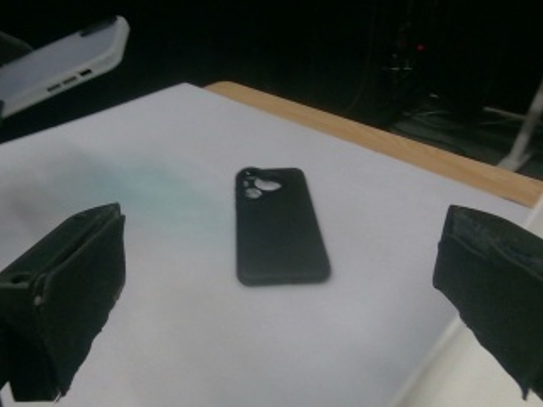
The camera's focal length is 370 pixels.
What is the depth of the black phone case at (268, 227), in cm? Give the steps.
Real span ≈ 7.5 cm
Opposite edges: (236, 227), (318, 227)
Apparent span = 318 - 236 = 82 px
Distance = focal length * real span / apparent span = 370 * 7.5 / 82 = 33.8 cm
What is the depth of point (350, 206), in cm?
37.6
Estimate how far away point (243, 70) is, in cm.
166.1
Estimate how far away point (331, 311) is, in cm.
27.6
